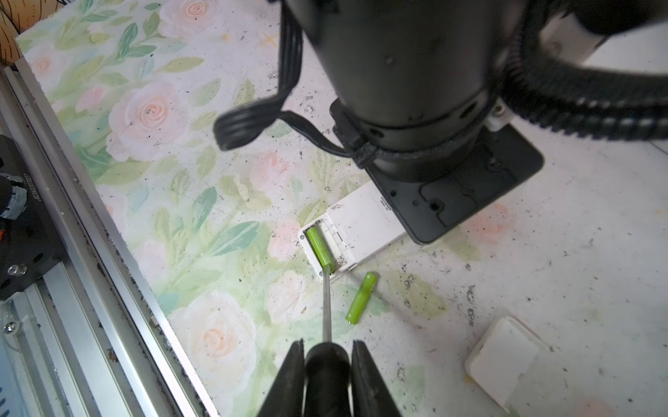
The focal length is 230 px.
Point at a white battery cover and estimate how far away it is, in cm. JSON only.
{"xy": [506, 360], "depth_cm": 18.3}
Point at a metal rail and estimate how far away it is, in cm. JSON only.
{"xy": [90, 270], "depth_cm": 24.0}
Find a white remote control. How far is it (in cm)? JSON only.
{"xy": [364, 220], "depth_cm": 20.5}
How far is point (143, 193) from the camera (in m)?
0.26
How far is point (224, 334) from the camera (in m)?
0.21
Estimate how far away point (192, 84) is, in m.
0.30
